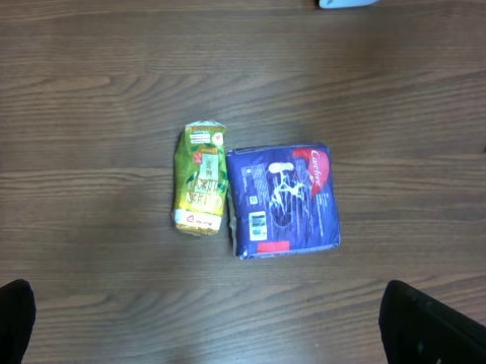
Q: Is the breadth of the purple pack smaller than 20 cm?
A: Yes
